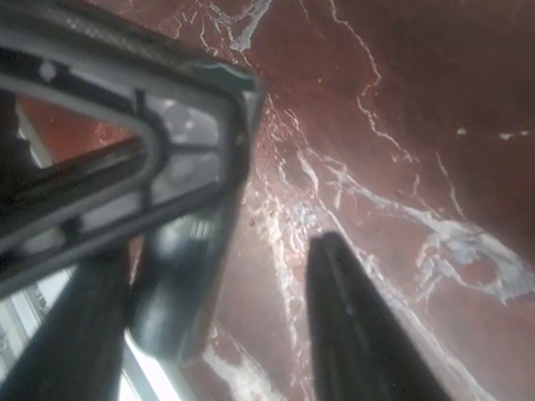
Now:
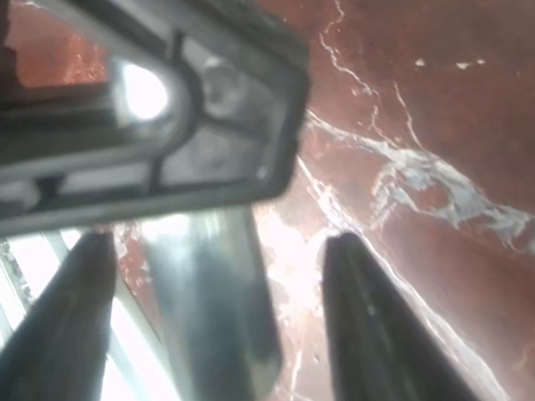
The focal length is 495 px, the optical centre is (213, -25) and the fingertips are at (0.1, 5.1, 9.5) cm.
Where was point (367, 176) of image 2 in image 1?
[410, 246]
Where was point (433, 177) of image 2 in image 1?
[479, 251]
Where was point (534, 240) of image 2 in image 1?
out of view
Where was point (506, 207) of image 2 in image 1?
out of view
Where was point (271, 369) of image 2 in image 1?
out of view
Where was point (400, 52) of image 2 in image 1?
[441, 120]
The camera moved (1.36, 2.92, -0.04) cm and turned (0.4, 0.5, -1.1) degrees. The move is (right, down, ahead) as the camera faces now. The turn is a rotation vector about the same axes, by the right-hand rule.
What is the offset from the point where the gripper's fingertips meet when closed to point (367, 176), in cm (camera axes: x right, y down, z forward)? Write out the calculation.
Same point in image 1: (410, 246)
Lens distortion: small
Without the rotation = (410, 246) rotated by (-0.4, -0.5, 1.1) degrees = (401, 253)
Disparity in y = 253 - 176 = 77 px
Pixels from centre = 253 - (-25) = 278 px
Depth = (focal length * move down - pixels from centre * move ahead) / disparity = (495 * 2.92 - 278 * (-0.04)) / 77 = (1445.4 - (-11.12)) / 77 = 1456.52 / 77 = 18.9 cm
Right of the camera ≈ 5.9 cm
Down from the camera ≈ 7.2 cm
From the fingertips = (right, down, depth) - fingertips = (5.9, 7.2, 18.9) - (0.1, 5.1, 9.5) = (5.8, 2.1, 9.4) cm
Between the fingers? no
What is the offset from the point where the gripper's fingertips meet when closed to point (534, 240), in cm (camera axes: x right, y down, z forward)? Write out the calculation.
Same point in image 1: out of view, so can't triangulate
Depth ≈ 17.0 cm
Right of the camera ≈ 11.1 cm
Down from the camera ≈ 8.5 cm
From the fingertips = (right, down, depth) - fingertips = (11.1, 8.5, 17.0) - (0.1, 5.1, 9.5) = (11.0, 3.4, 7.5) cm
Between the fingers? no
